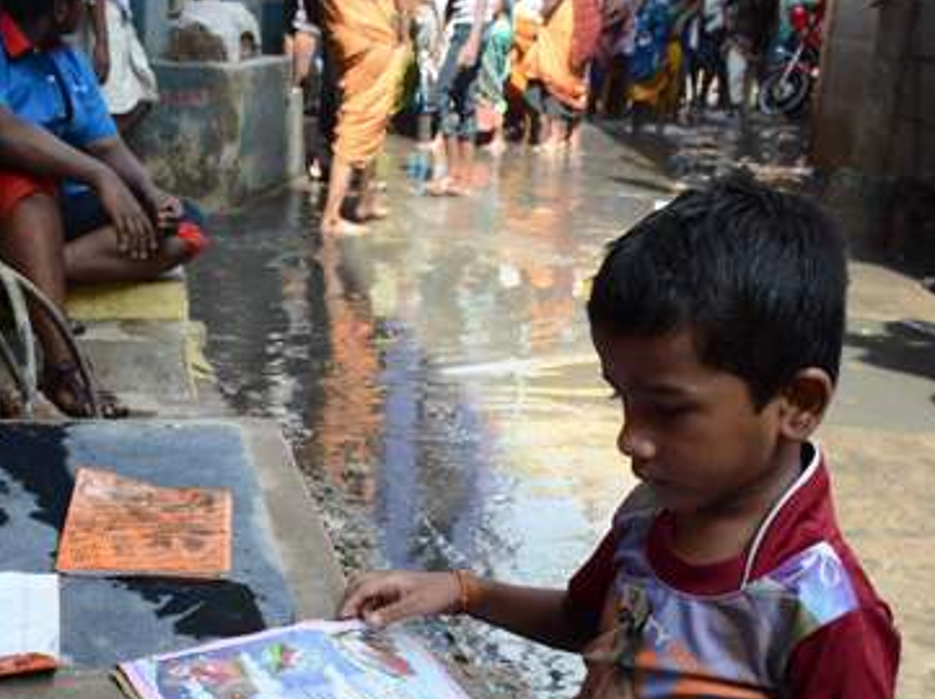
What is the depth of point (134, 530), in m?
2.45
